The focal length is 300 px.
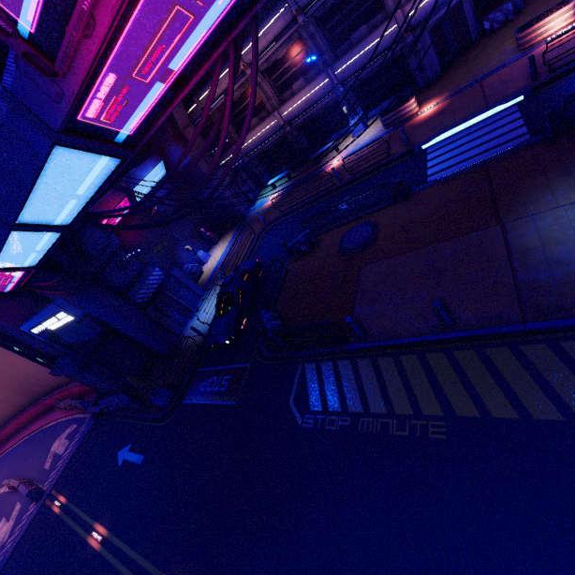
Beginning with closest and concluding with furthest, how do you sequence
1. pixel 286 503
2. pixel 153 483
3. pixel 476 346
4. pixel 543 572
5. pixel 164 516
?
pixel 543 572 → pixel 476 346 → pixel 286 503 → pixel 164 516 → pixel 153 483

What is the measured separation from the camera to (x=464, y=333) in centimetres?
816

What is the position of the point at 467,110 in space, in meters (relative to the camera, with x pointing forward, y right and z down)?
(15.21, 9.06, -8.86)

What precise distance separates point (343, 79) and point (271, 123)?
6314 millimetres

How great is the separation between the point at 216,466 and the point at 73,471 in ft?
42.9

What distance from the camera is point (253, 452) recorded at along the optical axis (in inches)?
406

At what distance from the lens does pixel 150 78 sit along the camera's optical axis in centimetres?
514

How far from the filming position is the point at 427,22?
15.9 feet

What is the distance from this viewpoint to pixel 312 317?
12597 millimetres

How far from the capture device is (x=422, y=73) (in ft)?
65.8

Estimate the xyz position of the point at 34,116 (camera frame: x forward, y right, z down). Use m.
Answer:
(5.52, -4.65, -3.13)

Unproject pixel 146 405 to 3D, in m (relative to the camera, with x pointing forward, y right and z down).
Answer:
(16.82, -7.97, 6.71)

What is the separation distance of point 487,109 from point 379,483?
54.2 ft

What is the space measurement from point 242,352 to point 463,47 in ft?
79.2

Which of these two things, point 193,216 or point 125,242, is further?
point 193,216

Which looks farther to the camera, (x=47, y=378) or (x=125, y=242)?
(x=47, y=378)

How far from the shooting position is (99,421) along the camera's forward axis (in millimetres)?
19918

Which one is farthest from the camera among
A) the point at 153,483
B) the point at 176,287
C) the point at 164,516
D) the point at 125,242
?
the point at 125,242

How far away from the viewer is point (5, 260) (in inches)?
455

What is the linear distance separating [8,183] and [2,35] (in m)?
4.37

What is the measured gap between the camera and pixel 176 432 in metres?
13.8

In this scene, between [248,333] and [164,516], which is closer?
[164,516]

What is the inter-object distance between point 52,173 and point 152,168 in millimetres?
19500
